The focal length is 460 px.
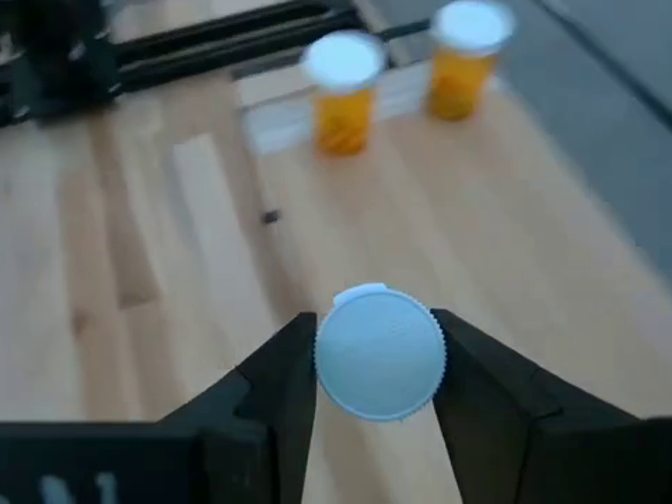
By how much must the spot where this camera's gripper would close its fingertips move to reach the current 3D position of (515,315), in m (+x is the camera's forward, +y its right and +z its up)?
(0.149, 0.093, -0.017)

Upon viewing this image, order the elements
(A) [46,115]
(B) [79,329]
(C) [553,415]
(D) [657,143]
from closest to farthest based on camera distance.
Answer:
(C) [553,415] → (B) [79,329] → (A) [46,115] → (D) [657,143]

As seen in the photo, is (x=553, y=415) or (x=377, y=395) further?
(x=377, y=395)

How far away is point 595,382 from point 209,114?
47.6 cm

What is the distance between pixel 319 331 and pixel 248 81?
0.537 metres

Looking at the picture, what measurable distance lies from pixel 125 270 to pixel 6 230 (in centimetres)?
14.3

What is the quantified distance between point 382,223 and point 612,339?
0.475 ft

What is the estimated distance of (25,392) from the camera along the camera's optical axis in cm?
37.8

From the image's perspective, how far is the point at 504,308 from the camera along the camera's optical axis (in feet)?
0.856

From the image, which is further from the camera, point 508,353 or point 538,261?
point 538,261

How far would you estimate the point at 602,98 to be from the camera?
1.728m

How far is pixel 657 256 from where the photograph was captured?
138.3cm

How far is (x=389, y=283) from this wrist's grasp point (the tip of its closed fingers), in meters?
0.161

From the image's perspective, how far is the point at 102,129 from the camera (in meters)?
0.525

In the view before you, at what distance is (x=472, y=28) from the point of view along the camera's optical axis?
10.98 inches

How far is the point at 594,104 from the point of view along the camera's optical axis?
67.29 inches

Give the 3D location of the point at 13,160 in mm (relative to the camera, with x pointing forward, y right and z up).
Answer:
(502, -365, 104)

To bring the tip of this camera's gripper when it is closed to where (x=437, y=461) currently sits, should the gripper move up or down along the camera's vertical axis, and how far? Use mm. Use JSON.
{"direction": "down", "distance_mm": 83}

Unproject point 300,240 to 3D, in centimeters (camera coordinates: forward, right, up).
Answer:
(28.3, -2.2, 0.7)

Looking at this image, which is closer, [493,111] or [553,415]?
[553,415]

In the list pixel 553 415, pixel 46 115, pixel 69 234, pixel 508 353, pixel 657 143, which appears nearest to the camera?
pixel 553 415

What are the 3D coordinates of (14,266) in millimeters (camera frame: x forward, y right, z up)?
(437, -316, -15)

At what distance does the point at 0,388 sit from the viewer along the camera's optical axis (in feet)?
1.243

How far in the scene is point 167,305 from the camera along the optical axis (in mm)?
417

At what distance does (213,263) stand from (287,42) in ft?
1.072

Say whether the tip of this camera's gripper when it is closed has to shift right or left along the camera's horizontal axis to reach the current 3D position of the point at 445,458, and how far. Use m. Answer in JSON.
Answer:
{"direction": "right", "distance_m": 0.045}
